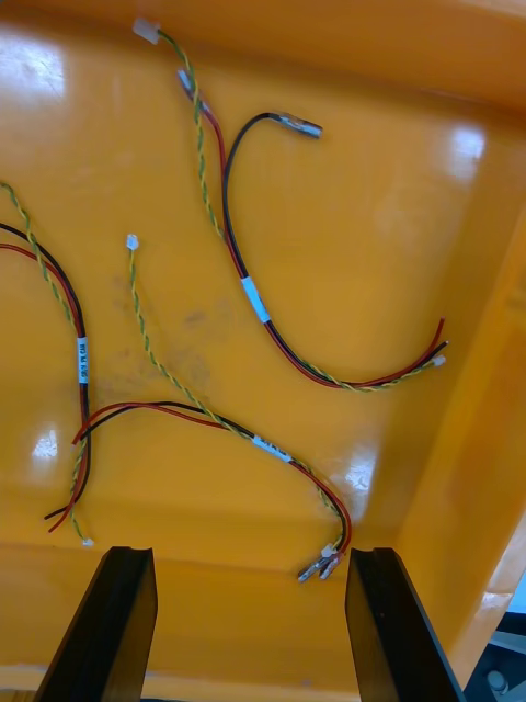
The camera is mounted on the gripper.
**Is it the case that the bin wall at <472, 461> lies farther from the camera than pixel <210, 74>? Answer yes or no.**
yes

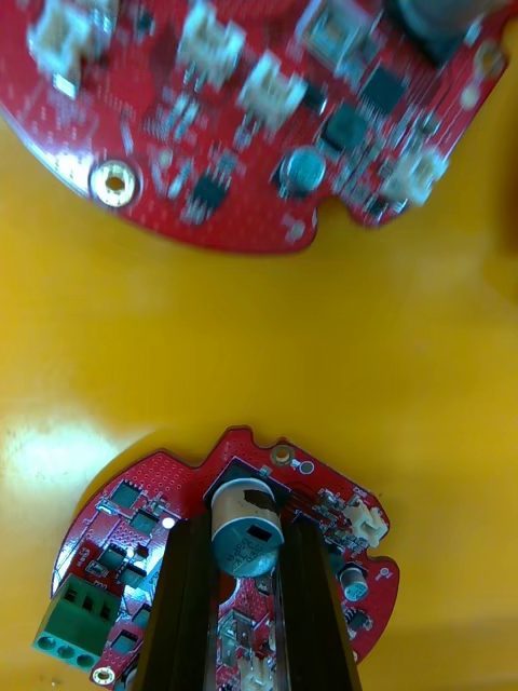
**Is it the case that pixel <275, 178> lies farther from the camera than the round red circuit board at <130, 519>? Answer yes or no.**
no

